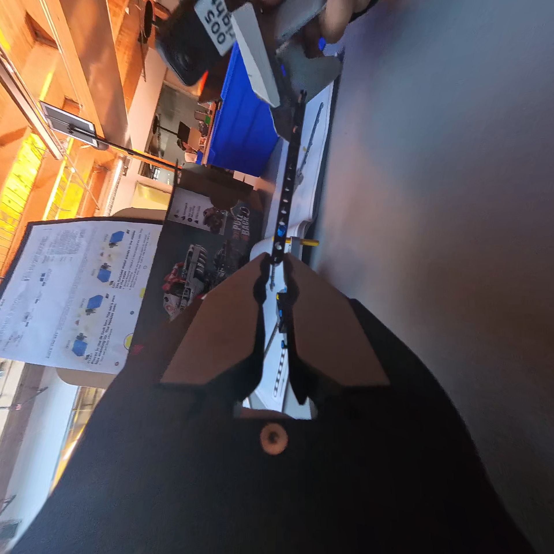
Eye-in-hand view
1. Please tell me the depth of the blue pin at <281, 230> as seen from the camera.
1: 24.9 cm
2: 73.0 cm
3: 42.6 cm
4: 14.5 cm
4: 14.5 cm
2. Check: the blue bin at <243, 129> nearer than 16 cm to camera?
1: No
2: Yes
1: No
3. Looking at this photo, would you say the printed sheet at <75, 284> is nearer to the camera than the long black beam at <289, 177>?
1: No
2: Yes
1: No
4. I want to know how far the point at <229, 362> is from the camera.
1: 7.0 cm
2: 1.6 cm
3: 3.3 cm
1: 7.0 cm
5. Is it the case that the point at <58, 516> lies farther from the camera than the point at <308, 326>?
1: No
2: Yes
1: No
